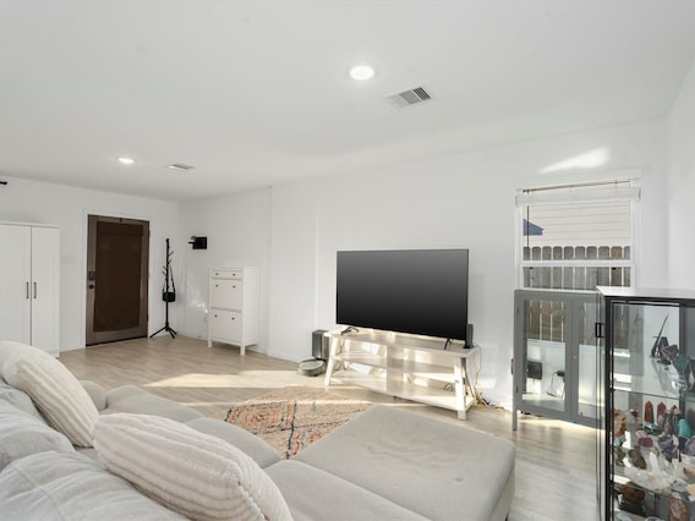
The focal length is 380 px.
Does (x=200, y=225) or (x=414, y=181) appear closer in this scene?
(x=414, y=181)

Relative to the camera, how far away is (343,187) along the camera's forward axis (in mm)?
4747

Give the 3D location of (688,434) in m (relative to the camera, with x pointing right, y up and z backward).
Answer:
(1.44, -0.74, -1.58)

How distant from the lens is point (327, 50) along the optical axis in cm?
200

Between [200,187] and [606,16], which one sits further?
[200,187]

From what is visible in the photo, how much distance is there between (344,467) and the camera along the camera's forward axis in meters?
1.66

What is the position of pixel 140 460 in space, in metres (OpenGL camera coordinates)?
(-0.47, -0.46, -0.88)

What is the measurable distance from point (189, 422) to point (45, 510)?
4.42 feet

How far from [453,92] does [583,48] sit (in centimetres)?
74

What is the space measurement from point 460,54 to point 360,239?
2715mm

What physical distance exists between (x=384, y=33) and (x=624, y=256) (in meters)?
2.64

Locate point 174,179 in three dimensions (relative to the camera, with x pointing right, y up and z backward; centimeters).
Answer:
(-230, 109, -511)

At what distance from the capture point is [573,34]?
72.6 inches

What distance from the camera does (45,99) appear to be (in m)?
2.65

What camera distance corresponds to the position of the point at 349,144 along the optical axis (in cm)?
357

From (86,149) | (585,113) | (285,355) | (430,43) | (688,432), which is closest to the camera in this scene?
(688,432)

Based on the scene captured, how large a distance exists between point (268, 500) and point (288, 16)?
188 centimetres

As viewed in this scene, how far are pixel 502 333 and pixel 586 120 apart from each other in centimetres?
193

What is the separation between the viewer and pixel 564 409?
2.96m

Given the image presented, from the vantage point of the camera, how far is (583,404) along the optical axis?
2915 millimetres

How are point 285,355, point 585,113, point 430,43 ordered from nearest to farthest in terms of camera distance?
1. point 430,43
2. point 585,113
3. point 285,355

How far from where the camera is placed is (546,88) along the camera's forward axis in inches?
94.7

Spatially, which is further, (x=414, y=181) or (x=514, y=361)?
(x=414, y=181)
